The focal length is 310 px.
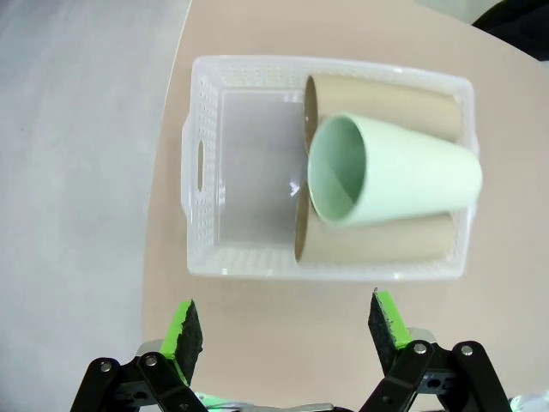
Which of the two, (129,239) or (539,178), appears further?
(129,239)

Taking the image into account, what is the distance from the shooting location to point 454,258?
29.2 centimetres

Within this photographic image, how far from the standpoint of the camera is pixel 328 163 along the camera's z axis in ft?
0.900

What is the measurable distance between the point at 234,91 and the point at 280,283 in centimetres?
23.6

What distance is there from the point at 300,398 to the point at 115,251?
1.142m

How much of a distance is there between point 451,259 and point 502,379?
329mm

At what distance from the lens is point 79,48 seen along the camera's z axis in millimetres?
1146

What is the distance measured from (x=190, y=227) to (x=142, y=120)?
3.495 ft

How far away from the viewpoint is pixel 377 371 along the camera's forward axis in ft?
1.241

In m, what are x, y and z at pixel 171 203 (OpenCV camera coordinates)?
(-0.125, -0.008, 0.364)

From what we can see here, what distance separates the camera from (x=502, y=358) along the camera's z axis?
37.2 centimetres

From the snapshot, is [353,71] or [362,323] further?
[362,323]

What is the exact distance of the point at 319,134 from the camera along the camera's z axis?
25.6cm

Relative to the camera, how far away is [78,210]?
1234mm

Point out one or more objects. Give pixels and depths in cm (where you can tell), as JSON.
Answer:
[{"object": "pale mint green cup", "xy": [395, 184], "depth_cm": 20.8}, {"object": "white perforated basket", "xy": [202, 164]}]

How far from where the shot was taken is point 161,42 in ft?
3.741

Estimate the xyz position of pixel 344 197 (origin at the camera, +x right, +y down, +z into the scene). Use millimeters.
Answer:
(63, -11, 276)
